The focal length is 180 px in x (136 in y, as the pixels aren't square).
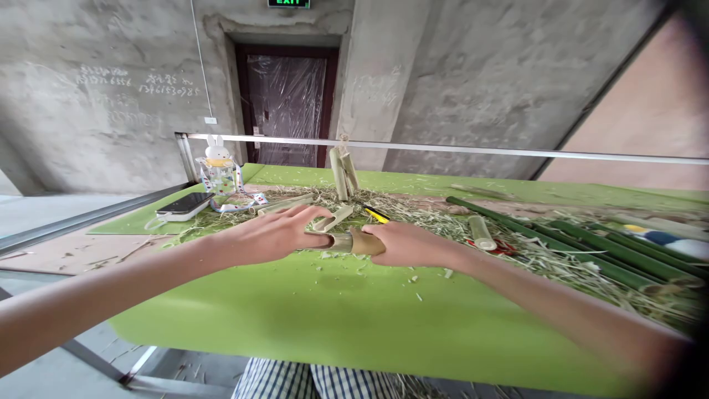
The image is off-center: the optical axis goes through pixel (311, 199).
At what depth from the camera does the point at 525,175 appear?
2948mm

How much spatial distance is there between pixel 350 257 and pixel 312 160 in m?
2.04

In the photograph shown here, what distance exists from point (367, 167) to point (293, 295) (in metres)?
1.78

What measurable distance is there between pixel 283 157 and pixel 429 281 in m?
2.20

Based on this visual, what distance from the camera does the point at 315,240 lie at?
215mm

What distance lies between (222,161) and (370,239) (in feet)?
1.85

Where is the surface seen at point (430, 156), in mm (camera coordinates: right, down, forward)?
(1624, -772, 2402)

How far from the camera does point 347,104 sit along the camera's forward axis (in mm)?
1572

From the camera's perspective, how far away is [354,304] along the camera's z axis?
0.25 metres

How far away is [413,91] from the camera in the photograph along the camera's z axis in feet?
6.23

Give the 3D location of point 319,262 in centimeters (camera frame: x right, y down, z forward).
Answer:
(1.4, 15.4, 31.8)

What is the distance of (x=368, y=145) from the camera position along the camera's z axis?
675mm

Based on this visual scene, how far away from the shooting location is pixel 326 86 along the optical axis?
1.78 m

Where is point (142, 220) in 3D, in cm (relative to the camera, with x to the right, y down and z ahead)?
(-42.4, 7.3, 44.1)

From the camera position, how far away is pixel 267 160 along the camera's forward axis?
7.513 feet

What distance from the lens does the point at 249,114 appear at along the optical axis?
195.3 cm
